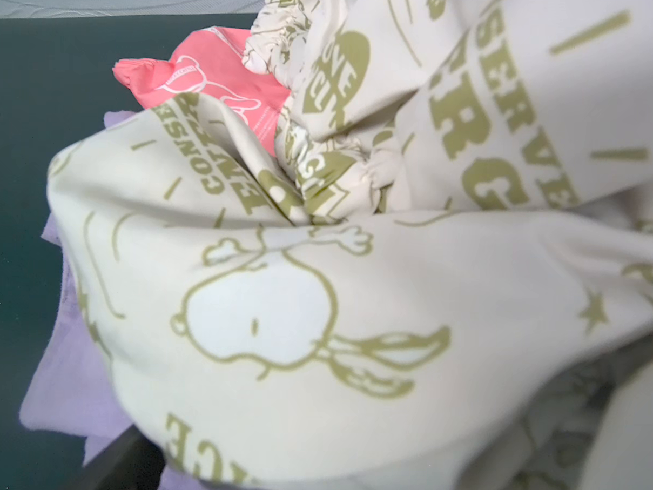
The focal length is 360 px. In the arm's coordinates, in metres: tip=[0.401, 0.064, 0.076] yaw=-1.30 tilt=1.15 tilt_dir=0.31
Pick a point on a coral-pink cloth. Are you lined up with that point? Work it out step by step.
Coral-pink cloth: pixel (206, 68)
Where the gripper would land if lowered straight down: (323, 438)
Error right in the image ~ -0.076 m
Error up in the image ~ 0.202 m
Image right, in the arm's axes = (cos(yaw), sin(yaw)) = (cos(-1.30), sin(-1.30)) = (0.267, -0.964)
Image up, in the arm's axes = (-sin(yaw), cos(yaw)) = (0.964, 0.267)
Move = error right * image right + error up * image up = -0.076 * (0.267, -0.964) + 0.202 * (0.964, 0.267) = (0.174, 0.127) m
Target = tip + move = (0.401, 0.064) + (0.174, 0.127) = (0.575, 0.191) m
Distance to move = sqrt(0.174**2 + 0.127**2) = 0.215 m
Lined up (within 0.02 m)? 0.215 >= 0.02, so no
